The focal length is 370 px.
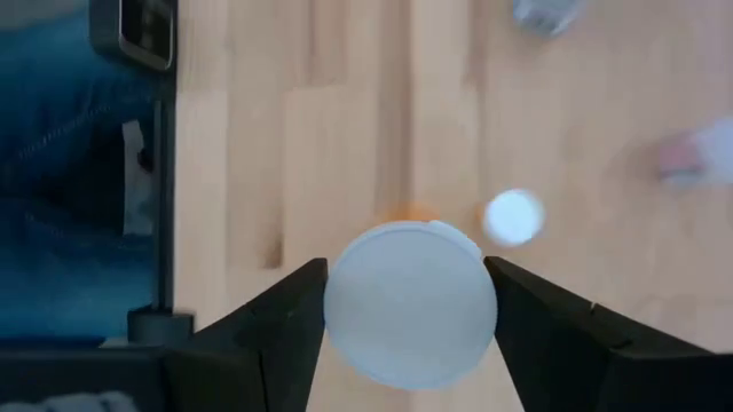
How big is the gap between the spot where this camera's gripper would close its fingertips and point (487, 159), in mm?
161

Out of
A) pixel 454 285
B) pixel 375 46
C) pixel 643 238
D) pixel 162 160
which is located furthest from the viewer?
pixel 162 160

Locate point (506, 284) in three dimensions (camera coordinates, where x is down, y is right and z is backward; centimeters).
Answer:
(1.8, 3.4, -9.0)

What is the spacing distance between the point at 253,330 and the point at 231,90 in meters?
0.261

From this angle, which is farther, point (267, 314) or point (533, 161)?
point (533, 161)

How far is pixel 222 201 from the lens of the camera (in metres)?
0.284

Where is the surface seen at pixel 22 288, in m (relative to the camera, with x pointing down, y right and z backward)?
(0.089, -0.382, -0.406)

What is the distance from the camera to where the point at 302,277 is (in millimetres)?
89

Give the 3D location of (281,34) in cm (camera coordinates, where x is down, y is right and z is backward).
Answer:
(-13.0, -6.5, -27.6)

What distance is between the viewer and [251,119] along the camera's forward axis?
0.919ft

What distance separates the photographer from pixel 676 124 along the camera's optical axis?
0.224 m

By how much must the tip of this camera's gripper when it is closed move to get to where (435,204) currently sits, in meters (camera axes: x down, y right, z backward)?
(-0.021, 0.036, -0.143)

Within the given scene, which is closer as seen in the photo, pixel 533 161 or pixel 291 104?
pixel 533 161

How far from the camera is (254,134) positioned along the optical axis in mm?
279

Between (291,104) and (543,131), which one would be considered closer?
(543,131)

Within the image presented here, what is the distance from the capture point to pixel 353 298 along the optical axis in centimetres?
10.1

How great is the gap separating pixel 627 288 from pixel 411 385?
0.196 meters

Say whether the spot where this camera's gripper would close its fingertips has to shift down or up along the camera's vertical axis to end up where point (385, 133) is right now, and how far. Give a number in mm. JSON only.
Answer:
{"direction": "up", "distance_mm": 71}

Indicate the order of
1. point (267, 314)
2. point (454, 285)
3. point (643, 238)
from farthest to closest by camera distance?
point (643, 238)
point (454, 285)
point (267, 314)

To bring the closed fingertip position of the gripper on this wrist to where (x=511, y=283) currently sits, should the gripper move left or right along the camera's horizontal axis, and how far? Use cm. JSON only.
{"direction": "right", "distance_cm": 2.3}

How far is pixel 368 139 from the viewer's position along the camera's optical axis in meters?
0.262

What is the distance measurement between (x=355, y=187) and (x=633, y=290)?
0.189m

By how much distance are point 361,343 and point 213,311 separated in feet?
0.728

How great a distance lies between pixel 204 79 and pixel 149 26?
0.048 meters

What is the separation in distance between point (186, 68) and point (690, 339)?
39.4cm

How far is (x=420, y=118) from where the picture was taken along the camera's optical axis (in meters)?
0.255

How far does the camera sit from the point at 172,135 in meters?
0.294
